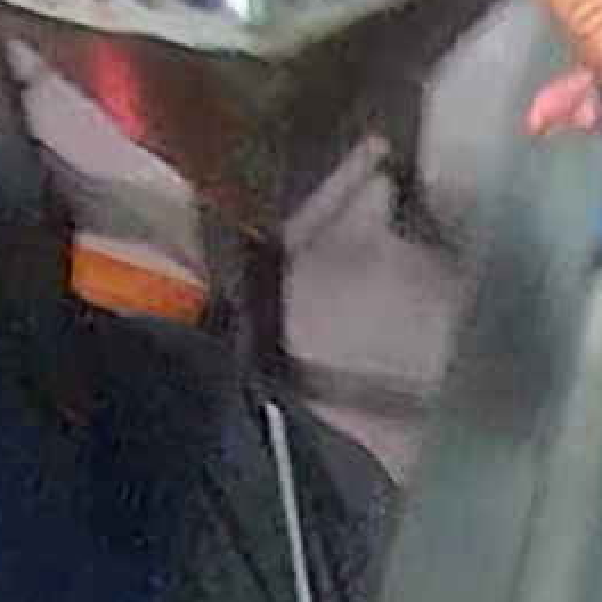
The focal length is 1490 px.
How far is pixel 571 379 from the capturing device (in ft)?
1.64

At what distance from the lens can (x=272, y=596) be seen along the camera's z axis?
23.58 inches

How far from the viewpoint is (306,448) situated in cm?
61.9

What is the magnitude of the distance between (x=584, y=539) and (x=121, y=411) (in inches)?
8.14

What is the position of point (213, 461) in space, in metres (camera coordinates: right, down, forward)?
(-0.036, 0.066, 0.607)

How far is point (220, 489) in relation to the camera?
605mm

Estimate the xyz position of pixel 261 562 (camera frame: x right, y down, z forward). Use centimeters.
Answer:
(-1.6, 10.6, 60.2)

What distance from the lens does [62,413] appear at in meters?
0.59

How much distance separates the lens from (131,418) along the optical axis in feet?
1.98

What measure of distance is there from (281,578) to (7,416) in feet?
0.42

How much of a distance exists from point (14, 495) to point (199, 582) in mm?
80

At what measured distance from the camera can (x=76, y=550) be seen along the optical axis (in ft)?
1.92

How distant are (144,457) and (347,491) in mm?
85

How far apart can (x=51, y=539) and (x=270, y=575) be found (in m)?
0.09

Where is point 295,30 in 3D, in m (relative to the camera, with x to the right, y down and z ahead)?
(-0.002, -0.111, 0.621)

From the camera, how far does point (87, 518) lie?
0.59 metres

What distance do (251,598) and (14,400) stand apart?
123 mm

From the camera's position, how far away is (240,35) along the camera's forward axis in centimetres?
61.8
